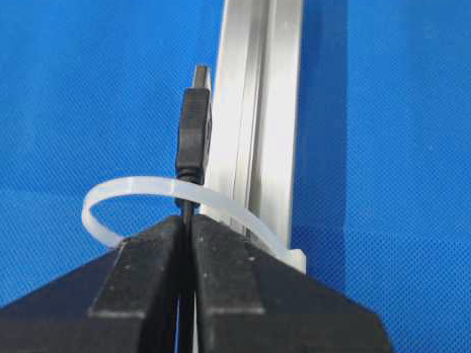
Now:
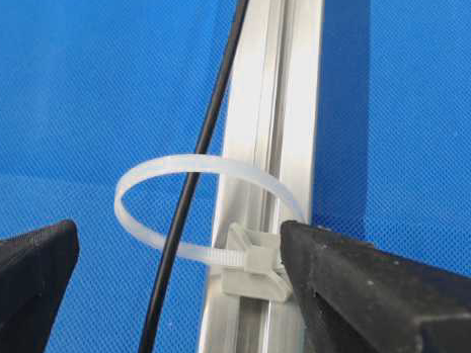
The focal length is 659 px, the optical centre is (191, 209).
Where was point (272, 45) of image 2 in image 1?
[253, 62]
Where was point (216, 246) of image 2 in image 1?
hidden
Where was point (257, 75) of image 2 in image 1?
[239, 91]
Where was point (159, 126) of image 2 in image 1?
[144, 142]
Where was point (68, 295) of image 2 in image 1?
hidden
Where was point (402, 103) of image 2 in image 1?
[379, 119]
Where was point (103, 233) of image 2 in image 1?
[90, 245]
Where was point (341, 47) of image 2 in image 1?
[320, 65]
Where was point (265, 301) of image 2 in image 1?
hidden
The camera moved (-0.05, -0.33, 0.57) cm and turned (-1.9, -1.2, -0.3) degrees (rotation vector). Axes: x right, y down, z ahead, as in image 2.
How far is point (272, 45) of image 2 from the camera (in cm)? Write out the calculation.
Same point in image 1: (253, 62)
Lens distortion: small
Corrected for the turn = (253, 62) rotated by (1.9, 1.2, 0.3) degrees = (268, 39)
Parallax in y = 39 − 45 = -6 px, too small to triangulate
Depth ≈ 22.3 cm
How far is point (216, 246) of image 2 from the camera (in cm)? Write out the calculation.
Same point in image 1: hidden, so can't triangulate
Depth ≈ 18.8 cm
